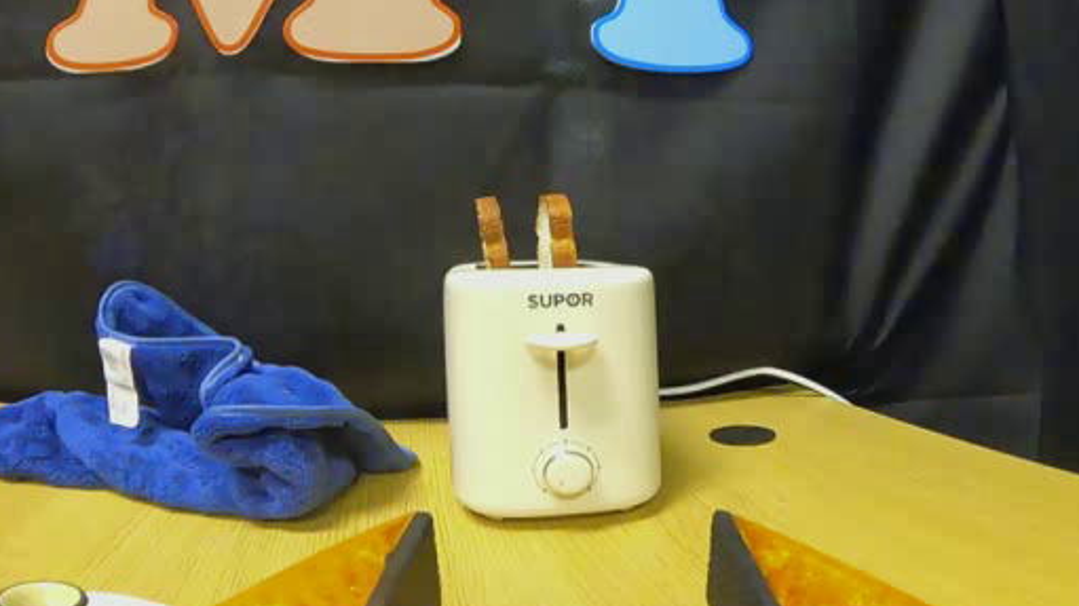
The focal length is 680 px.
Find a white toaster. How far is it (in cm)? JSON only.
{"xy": [554, 376], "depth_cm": 36.2}
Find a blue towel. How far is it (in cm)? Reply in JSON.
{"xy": [243, 444], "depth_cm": 33.6}
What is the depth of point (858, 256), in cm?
67.8
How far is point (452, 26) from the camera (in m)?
0.57
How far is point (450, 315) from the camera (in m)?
0.38
